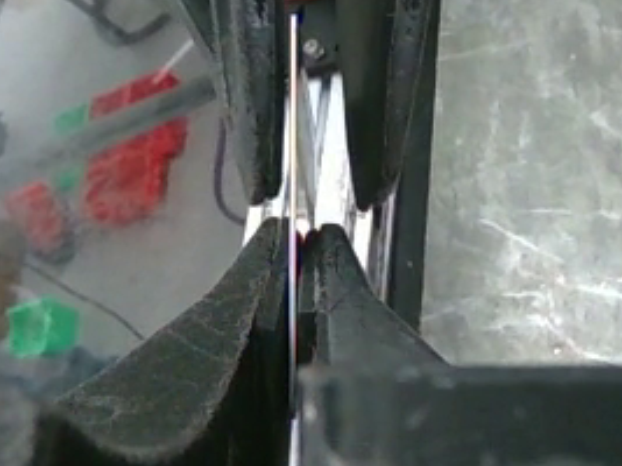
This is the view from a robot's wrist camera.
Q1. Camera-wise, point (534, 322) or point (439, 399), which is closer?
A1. It looks like point (439, 399) is nearer.

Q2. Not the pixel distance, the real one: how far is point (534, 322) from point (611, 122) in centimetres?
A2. That's roughly 10.5 centimetres.

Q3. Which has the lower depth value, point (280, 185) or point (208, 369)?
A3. Point (208, 369), by the look of it.

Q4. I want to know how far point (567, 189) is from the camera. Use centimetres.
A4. About 43.8 centimetres.

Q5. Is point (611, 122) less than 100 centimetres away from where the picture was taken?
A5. Yes

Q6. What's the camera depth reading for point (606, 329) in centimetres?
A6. Depth: 40.2 centimetres.

